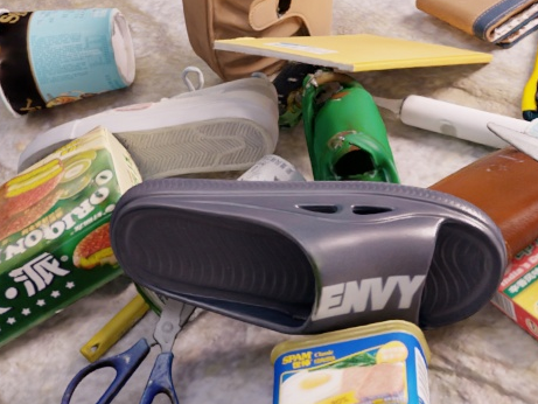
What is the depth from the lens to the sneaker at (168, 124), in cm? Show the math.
Edges: (20, 153), (279, 134)
Real size across the view ≈ 22.5 cm
Apparent size = sqrt((279 - 20)^2 + (153 - 134)^2) = 260 px
Focal length ≈ 1070 px
Distance = focal length * real size / apparent size = 1070 * 22.5 / 260 = 92.6 cm
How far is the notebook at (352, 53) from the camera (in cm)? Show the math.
Edges: (214, 43), (491, 58)
Real size across the view ≈ 23.5 cm
Apparent size = sqrt((491 - 214)^2 + (58 - 43)^2) = 277 px
Distance = focal length * real size / apparent size = 1070 * 23.5 / 277 = 90.8 cm
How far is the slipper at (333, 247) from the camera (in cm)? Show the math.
Edges: (115, 255), (506, 260)
Real size across the view ≈ 25.4 cm
Apparent size = sqrt((506 - 115)^2 + (260 - 255)^2) = 391 px
Distance = focal length * real size / apparent size = 1070 * 25.4 / 391 = 69.5 cm
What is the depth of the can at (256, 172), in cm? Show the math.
Edges: (142, 295), (289, 161)
Real size across the view ≈ 15.2 cm
Apparent size = sqrt((289 - 142)^2 + (295 - 161)^2) = 199 px
Distance = focal length * real size / apparent size = 1070 * 15.2 / 199 = 81.7 cm
